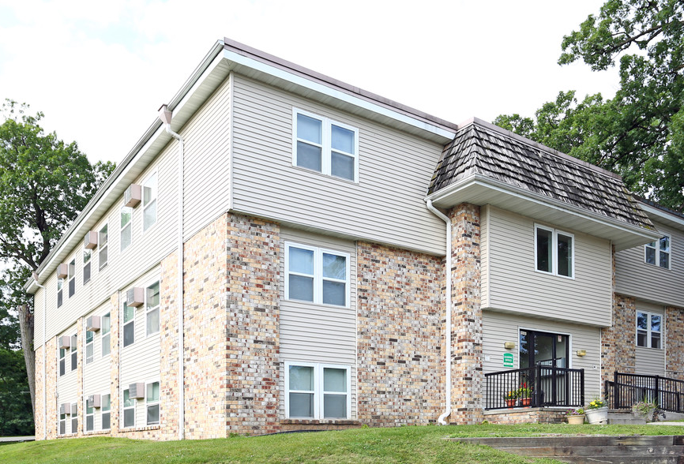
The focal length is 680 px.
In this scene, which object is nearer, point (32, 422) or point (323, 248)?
point (323, 248)

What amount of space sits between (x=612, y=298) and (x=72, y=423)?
17288 millimetres

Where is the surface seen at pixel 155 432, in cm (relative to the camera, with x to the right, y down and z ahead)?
(-409, 443, 1507)

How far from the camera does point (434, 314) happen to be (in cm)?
1538

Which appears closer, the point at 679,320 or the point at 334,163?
the point at 334,163

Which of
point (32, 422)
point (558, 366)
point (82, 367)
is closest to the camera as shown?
point (558, 366)

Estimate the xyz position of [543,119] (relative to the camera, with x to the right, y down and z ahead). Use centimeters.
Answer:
(916, -512, 3103)

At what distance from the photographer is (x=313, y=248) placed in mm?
13972

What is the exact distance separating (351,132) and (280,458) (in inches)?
311

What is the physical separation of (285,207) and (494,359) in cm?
600

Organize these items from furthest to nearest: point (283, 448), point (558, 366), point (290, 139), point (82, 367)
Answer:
point (82, 367) > point (558, 366) > point (290, 139) > point (283, 448)

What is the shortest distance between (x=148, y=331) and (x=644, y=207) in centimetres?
1501

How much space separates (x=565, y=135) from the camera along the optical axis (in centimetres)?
2809

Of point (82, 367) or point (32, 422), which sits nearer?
point (82, 367)

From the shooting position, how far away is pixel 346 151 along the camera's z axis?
1471cm

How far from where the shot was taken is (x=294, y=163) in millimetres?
13844

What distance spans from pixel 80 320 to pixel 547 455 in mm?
17083

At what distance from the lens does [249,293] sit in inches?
504

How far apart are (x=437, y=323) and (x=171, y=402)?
19.8ft

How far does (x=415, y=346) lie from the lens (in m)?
14.9

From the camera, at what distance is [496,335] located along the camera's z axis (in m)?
15.5

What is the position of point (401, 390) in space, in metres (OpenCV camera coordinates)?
(1.27, 3.36, 14.42)

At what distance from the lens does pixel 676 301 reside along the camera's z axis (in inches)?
864
